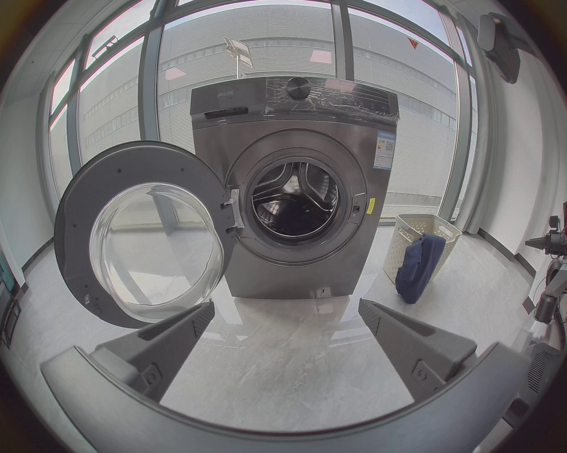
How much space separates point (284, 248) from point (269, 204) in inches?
11.23

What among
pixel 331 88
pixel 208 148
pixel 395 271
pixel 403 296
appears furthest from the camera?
pixel 395 271

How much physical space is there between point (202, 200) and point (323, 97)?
0.391 m

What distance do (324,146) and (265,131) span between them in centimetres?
16.1

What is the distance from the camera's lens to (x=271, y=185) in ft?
2.294

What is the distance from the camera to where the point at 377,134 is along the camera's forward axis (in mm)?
344

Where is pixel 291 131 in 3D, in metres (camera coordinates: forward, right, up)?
(0.357, 0.022, 0.244)

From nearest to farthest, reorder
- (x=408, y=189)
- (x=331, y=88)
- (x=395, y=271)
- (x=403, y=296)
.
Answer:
(x=331, y=88)
(x=403, y=296)
(x=395, y=271)
(x=408, y=189)

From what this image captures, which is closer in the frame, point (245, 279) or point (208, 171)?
point (208, 171)

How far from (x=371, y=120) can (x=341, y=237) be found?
0.376m

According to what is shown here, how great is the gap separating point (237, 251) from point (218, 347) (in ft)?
1.303

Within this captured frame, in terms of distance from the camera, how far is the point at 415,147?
3.408ft

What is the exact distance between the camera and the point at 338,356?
0.443m

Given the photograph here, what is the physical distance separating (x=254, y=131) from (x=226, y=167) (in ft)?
0.414

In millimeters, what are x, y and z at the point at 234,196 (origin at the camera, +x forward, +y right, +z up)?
(446, -146, 89)

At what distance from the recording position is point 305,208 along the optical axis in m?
0.766

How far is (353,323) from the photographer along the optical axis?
56.1 cm

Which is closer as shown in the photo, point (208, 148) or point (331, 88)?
point (331, 88)

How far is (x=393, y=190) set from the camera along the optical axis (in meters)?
1.244

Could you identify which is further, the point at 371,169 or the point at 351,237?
the point at 351,237

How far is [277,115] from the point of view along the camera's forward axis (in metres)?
0.331

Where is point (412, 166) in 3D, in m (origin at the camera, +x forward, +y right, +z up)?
(1.126, 1.226, 0.567)

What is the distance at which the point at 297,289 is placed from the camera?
2.096 ft
